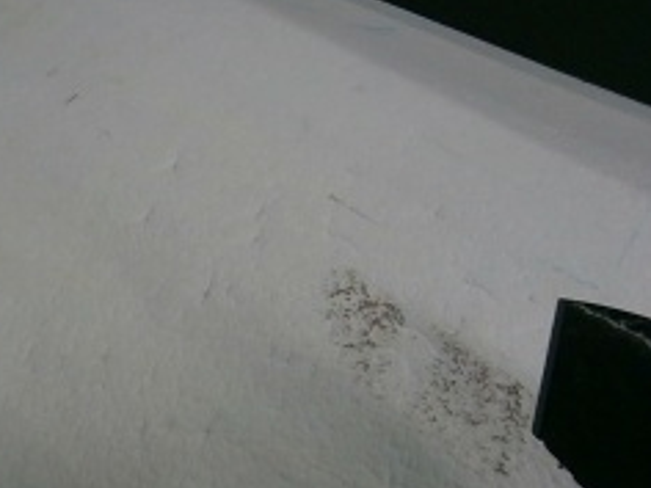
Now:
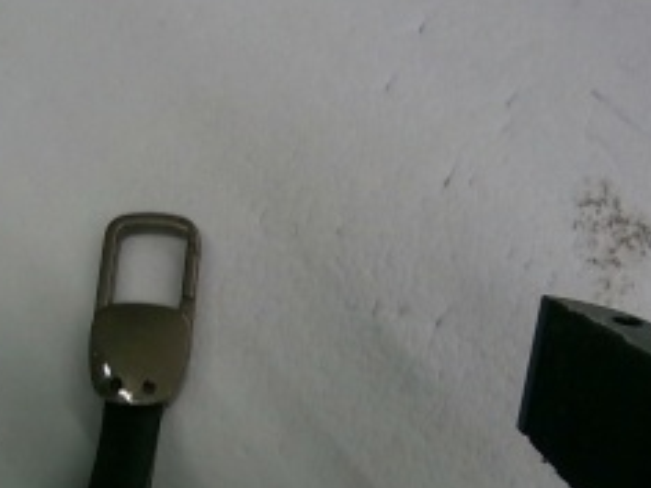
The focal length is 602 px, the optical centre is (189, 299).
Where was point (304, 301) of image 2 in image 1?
[72, 431]
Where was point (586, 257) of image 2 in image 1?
[342, 344]
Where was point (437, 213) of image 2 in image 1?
[198, 324]
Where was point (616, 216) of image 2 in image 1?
[365, 301]
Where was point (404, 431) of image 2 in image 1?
out of view
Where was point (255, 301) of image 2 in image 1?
[22, 439]
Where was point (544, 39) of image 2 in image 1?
[282, 159]
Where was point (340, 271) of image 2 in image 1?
[107, 395]
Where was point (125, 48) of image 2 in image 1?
out of view
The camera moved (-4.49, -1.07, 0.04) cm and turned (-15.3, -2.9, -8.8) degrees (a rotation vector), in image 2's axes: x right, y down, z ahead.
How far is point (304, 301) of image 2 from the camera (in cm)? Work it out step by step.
In image 1: (72, 431)
Lens distortion: small
With the camera's turn undone = (72, 431) rotated by (15.3, 2.9, 8.8) degrees = (99, 252)
Disparity in x = 99 − 304 = -205 px
Pixels from centre = 99 − 189 = -90 px
Depth = (focal length × move right − pixels from centre × move ahead) ÷ disparity = (602 × (-4.49) − (-90) × 0.04) ÷ (-205) = (-2702.98 − (-3.6)) ÷ (-205) = -2699.38 ÷ (-205) = 13.2 cm
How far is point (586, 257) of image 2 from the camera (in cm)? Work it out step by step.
In image 1: (342, 344)
Lens distortion: small
With the camera's turn undone = (342, 344) rotated by (15.3, 2.9, 8.8) degrees = (380, 208)
Disparity in x = 380 − 586 = -206 px
Pixels from centre = 380 − 189 = 191 px
Depth = (focal length × move right − pixels from centre × move ahead) ÷ disparity = (602 × (-4.49) − 191 × 0.04) ÷ (-206) = (-2702.98 − 7.64) ÷ (-206) = -2710.62 ÷ (-206) = 13.2 cm
